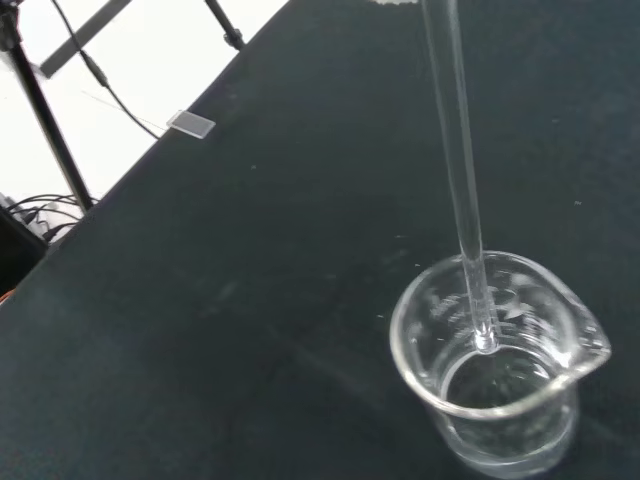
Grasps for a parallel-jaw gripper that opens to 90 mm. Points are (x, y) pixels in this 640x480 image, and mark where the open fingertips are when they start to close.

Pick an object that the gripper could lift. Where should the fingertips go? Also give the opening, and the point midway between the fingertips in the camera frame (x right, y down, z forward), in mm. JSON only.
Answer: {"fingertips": [[388, 378], [613, 333]], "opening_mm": 90, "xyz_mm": [70, 47, 249]}

